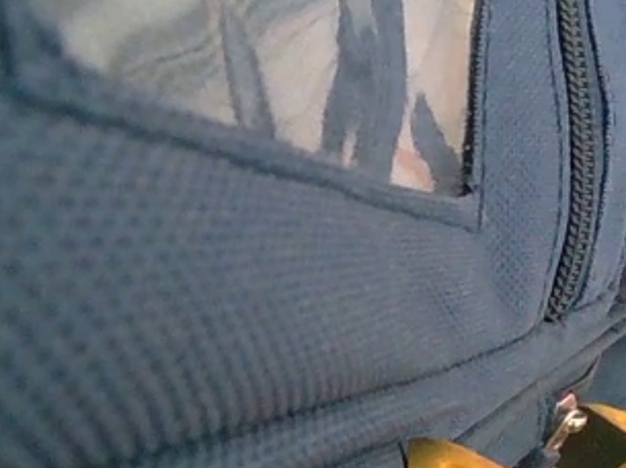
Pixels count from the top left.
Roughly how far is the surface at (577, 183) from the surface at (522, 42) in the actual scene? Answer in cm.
3 centimeters
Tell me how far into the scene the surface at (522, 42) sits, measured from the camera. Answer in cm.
11 centimeters
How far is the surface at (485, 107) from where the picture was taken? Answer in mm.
109 millimeters
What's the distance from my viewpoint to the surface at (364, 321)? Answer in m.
0.08 meters
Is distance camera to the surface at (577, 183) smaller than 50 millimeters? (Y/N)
N
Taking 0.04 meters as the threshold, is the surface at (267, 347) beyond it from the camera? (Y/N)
Y
